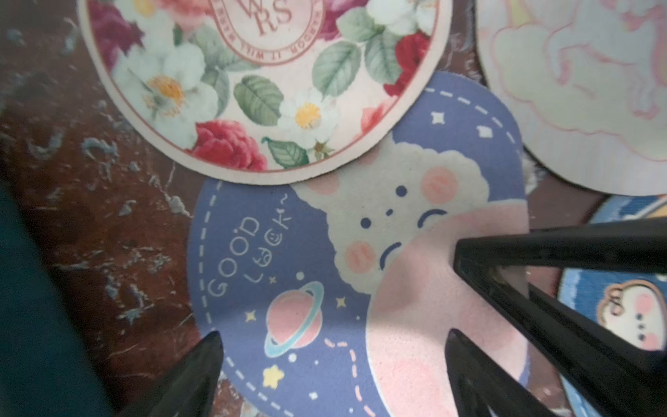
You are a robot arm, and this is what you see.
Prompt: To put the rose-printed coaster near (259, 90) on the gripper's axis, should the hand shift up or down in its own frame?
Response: up

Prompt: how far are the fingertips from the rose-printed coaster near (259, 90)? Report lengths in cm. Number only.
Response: 11.3

